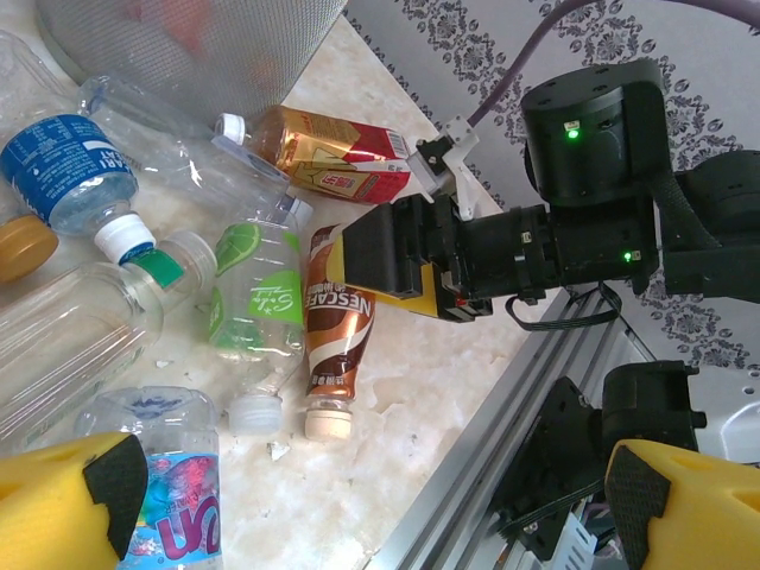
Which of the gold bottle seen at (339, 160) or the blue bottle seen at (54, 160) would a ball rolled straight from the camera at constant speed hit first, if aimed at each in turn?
The blue bottle.
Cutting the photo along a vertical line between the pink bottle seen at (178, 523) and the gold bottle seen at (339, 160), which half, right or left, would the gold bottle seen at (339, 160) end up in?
Right.
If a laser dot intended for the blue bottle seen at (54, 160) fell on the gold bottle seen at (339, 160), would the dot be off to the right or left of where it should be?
Right.
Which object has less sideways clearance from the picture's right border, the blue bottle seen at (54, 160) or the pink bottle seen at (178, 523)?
The pink bottle.
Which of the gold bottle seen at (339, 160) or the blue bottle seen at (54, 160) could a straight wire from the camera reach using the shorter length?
The blue bottle.
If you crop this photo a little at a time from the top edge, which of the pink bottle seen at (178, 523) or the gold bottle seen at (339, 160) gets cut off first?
The gold bottle.
